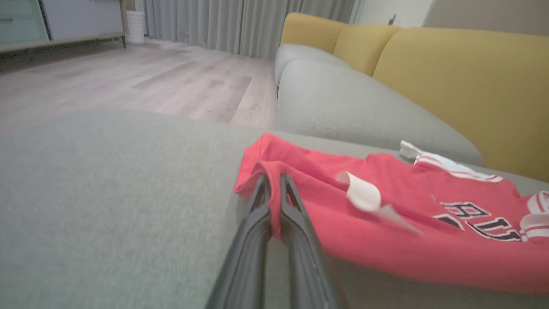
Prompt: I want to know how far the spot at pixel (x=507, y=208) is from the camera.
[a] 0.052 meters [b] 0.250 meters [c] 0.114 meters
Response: [b]

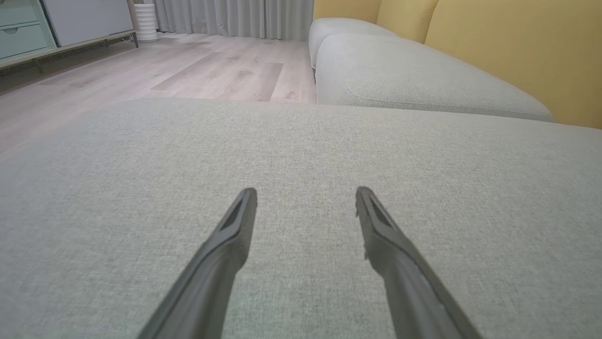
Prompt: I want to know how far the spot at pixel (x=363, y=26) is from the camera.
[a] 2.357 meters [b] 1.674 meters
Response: [b]

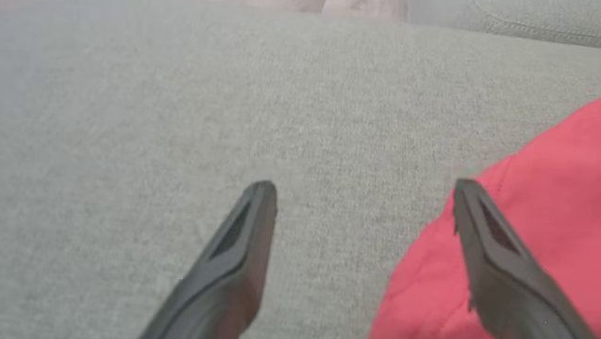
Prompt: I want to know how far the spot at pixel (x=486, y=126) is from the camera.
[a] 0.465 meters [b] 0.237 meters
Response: [b]

